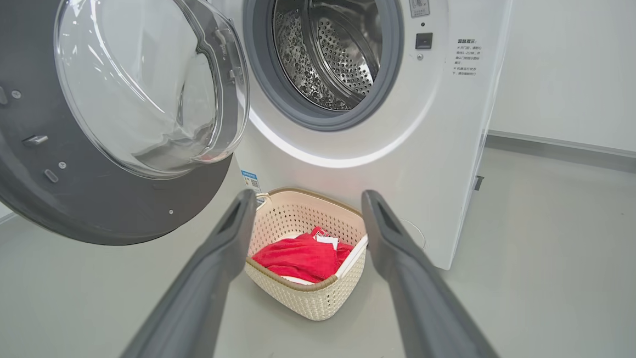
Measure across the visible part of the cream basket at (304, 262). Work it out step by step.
Physical size ≈ 26.2 cm
Endpoints: (296, 312), (317, 194)
Size in the image = √((317 - 296)² + (312 - 194)²) = 120 px
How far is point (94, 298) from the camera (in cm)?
65.9
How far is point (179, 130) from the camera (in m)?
0.347
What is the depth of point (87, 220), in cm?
29.1
